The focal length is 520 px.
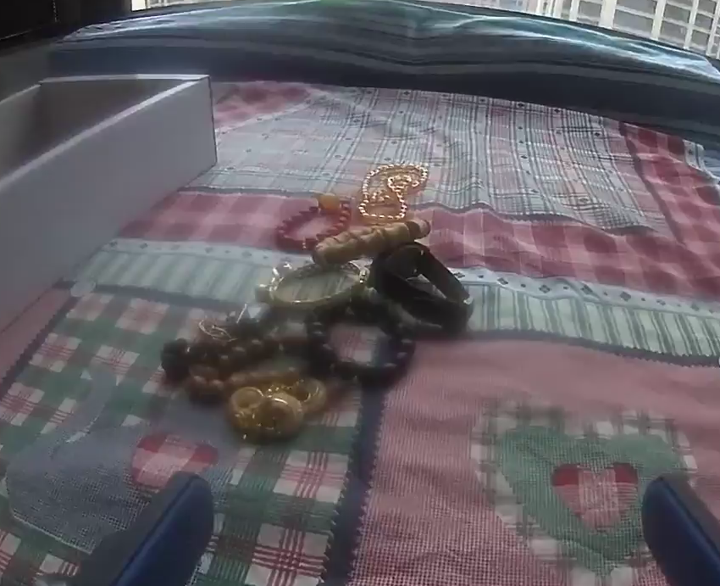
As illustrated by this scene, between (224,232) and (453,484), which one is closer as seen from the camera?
(453,484)

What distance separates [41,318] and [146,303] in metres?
0.090

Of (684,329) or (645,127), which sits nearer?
(684,329)

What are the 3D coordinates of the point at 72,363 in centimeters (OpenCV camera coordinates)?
(-19.0, 4.3, 30.2)

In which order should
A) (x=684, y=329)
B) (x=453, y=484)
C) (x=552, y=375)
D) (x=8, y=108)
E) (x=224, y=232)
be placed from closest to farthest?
1. (x=453, y=484)
2. (x=552, y=375)
3. (x=684, y=329)
4. (x=224, y=232)
5. (x=8, y=108)

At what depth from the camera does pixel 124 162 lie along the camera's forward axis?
413mm

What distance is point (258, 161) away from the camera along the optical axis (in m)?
0.537

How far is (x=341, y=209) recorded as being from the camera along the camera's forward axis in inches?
17.51

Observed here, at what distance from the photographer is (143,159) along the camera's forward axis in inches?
17.05

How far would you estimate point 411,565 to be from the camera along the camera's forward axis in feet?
0.666

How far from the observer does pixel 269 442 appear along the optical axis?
26.1 cm

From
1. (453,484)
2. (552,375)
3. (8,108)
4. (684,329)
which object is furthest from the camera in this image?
(8,108)

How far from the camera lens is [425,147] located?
22.17 inches

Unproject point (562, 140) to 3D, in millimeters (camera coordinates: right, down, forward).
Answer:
(254, -198, 610)

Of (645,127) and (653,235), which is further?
(645,127)

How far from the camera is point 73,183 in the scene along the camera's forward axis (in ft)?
1.195

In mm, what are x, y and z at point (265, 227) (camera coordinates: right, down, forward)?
(-79, -54, 428)

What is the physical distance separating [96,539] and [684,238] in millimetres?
517

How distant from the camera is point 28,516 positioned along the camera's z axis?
209mm

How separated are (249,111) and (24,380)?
488 mm

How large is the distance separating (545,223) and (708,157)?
0.392 m

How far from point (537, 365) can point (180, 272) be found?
0.263 m

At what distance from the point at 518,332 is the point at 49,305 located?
1.124 feet
